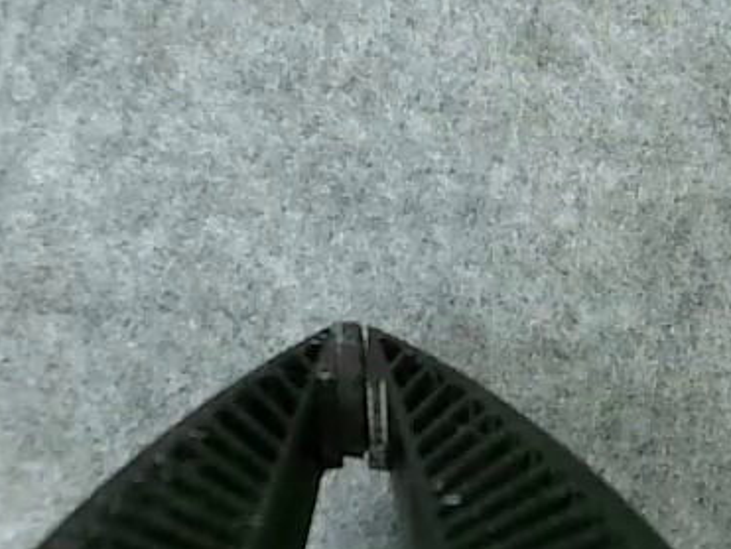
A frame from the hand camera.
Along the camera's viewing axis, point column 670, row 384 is 6.0 inches out.
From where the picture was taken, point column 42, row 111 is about 6.2 inches away.
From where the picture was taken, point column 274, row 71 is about 6.4 inches away.
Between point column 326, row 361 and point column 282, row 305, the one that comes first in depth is point column 326, row 361.
